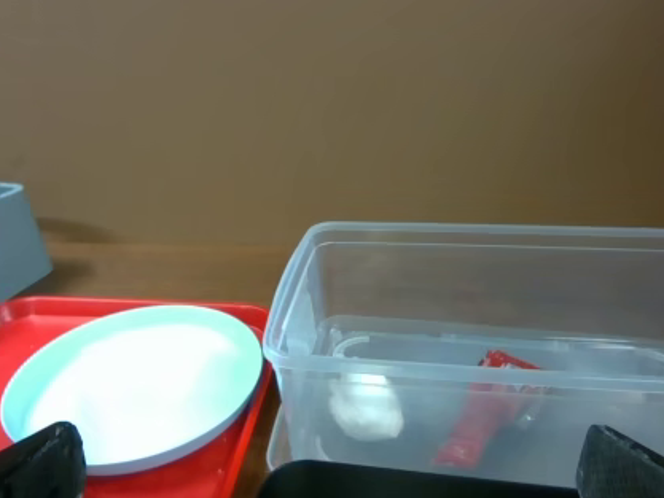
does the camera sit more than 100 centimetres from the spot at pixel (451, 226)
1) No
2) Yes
1) No
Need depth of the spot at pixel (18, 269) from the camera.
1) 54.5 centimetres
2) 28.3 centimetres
1) 54.5 centimetres
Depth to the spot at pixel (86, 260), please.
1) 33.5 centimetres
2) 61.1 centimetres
2) 61.1 centimetres
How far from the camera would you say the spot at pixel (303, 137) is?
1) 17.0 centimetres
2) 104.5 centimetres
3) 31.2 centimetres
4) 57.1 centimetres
4) 57.1 centimetres
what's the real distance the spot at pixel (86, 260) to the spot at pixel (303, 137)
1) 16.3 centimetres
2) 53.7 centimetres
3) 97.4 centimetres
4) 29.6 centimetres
4) 29.6 centimetres
